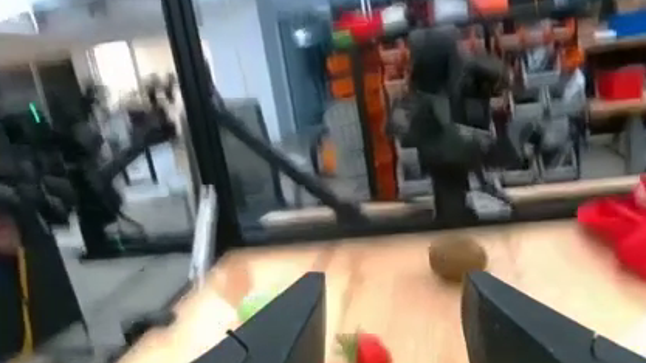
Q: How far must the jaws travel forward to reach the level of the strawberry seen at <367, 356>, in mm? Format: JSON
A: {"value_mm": 262}
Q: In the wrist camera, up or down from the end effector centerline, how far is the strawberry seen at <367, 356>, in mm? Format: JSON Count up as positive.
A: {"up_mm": -216}
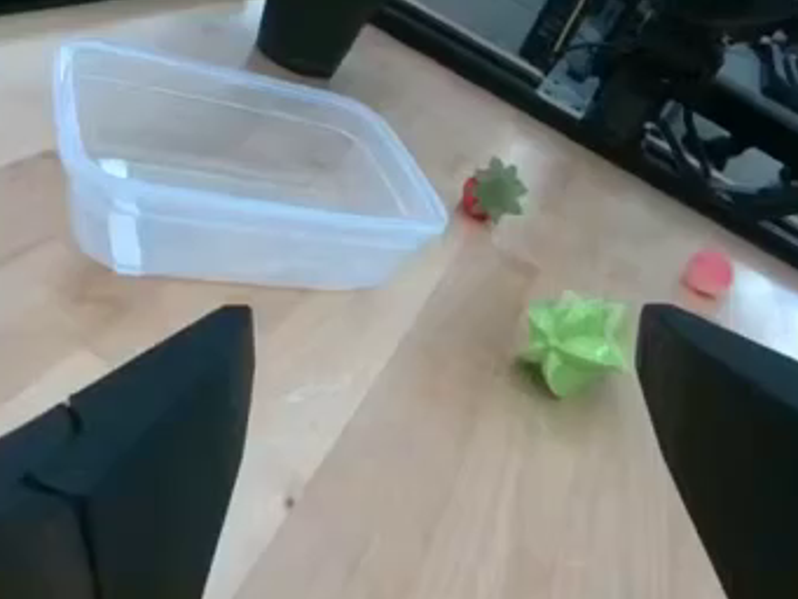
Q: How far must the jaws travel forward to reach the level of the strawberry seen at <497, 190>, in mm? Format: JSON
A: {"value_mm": 359}
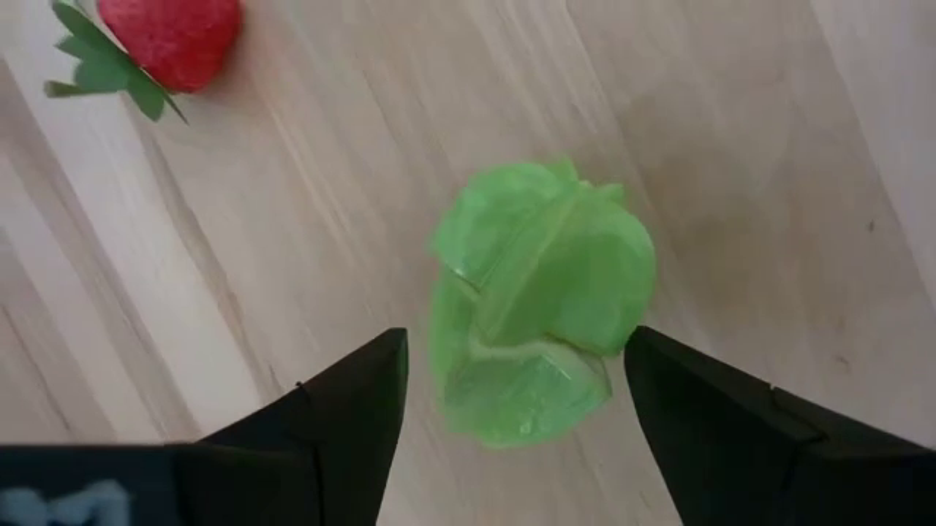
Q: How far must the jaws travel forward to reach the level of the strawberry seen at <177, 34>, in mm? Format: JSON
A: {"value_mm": 48}
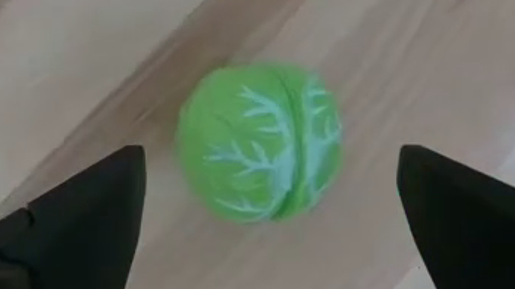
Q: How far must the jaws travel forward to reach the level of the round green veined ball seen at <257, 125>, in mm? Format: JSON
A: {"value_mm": 24}
